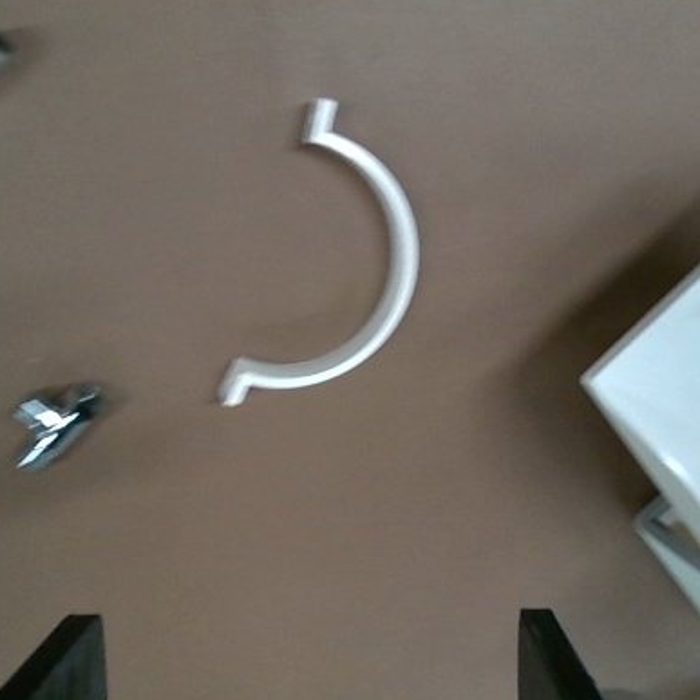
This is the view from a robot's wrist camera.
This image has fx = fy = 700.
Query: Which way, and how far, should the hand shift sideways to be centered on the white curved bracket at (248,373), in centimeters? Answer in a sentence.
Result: Measured left/right from the fingertips, the white curved bracket at (248,373) sits 6.1 cm to the left.
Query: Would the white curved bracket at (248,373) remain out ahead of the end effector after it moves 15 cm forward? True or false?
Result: true
